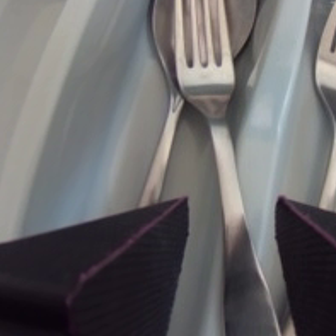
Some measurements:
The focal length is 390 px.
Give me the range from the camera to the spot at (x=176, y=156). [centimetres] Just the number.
15.1
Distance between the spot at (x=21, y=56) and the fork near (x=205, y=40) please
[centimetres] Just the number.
8.5
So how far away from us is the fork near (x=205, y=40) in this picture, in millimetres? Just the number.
143
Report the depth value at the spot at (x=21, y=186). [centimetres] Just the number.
9.9
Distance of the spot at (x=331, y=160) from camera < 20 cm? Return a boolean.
True
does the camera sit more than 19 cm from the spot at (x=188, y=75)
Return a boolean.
False
